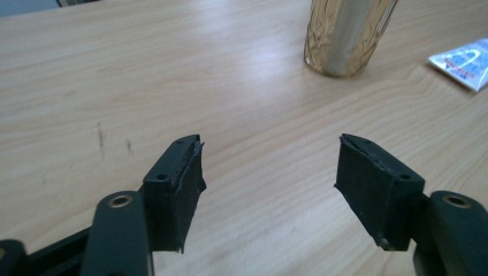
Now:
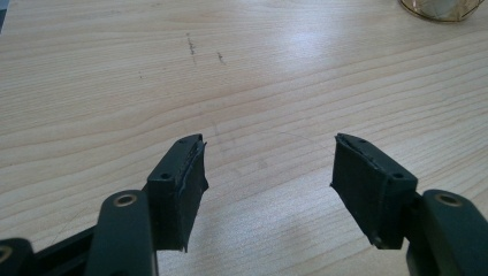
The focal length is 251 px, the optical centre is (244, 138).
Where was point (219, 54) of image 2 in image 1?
[128, 141]
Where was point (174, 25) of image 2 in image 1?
[85, 115]
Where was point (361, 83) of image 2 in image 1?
[266, 154]
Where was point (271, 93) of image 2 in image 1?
hidden
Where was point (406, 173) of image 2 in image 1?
on the gripper
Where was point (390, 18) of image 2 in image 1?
[296, 79]
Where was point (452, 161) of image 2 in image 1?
[347, 228]
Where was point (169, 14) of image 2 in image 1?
[82, 102]
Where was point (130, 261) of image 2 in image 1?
on the gripper
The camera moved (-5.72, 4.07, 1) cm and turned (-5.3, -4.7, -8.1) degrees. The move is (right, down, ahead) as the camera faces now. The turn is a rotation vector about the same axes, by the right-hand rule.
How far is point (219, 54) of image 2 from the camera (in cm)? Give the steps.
In image 1: (128, 141)
Lens distortion: small
Corrected for the turn = (128, 141) rotated by (5.3, 4.7, 8.1) degrees = (154, 104)
Disparity in x = 154 − 219 = -65 px
Pixels from centre = 154 − 244 = -90 px
Depth = (focal length × move right − pixels from centre × move ahead) / disparity = (251 × (-5.72) − (-90) × 1) / (-65) = (-1435.72 − (-90)) / (-65) = -1345.72 / (-65) = 20.7 cm
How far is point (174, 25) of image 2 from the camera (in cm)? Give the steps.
In image 1: (85, 115)
Lens distortion: small
Corrected for the turn = (85, 115) rotated by (5.3, 4.7, 8.1) degrees = (116, 73)
Disparity in x = 116 − 174 = -58 px
Pixels from centre = 116 − 244 = -128 px
Depth = (focal length × move right − pixels from centre × move ahead) / disparity = (251 × (-5.72) − (-128) × 1) / (-58) = (-1435.72 − (-128)) / (-58) = -1307.72 / (-58) = 22.5 cm
